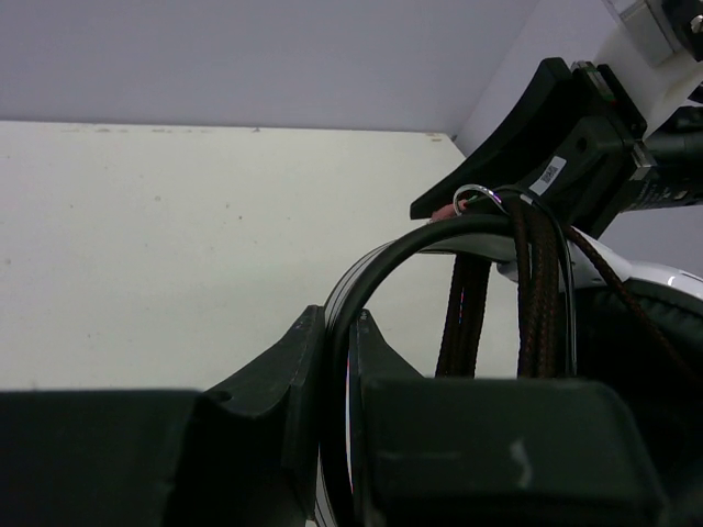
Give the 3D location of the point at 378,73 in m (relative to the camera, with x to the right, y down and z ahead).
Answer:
(0.043, -0.350, 0.763)

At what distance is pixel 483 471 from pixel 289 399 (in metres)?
0.05

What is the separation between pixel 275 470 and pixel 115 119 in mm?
701

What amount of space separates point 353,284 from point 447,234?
0.04 metres

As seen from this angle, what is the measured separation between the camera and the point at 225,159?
2.146ft

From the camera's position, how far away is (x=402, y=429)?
3.2 centimetres

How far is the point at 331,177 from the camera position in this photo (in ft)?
2.35

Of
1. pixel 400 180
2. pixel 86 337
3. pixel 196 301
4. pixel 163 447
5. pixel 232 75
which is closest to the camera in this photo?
pixel 163 447

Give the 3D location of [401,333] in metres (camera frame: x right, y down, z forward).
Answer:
(0.061, 0.083, 0.559)

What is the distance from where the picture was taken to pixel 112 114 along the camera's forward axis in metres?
0.61

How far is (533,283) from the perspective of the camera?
5.59 inches

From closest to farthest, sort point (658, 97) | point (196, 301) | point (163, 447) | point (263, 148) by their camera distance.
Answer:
point (163, 447) < point (658, 97) < point (196, 301) < point (263, 148)

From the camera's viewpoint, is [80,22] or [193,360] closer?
[193,360]

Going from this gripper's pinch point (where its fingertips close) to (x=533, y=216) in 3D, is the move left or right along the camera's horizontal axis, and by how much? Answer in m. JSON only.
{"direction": "right", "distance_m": 0.070}

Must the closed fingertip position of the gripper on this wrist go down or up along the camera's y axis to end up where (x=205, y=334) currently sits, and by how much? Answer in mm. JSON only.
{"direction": "down", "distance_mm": 54}

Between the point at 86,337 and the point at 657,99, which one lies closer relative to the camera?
the point at 657,99

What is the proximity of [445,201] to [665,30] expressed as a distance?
0.13 m

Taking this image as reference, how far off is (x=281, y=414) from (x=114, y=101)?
0.68 metres

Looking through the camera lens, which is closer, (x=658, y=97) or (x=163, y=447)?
(x=163, y=447)

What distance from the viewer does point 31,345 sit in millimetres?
398

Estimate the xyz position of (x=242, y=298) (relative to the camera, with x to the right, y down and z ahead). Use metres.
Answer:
(-0.133, 0.034, 0.510)

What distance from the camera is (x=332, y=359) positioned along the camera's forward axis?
12.0 centimetres

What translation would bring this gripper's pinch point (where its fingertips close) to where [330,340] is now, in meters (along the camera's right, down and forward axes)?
(-0.001, 0.004, -0.026)

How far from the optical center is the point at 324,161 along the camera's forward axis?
0.74m

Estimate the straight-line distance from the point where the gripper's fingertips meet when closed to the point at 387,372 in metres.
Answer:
0.06

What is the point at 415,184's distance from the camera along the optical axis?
789 mm

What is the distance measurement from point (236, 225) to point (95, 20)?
0.984 feet
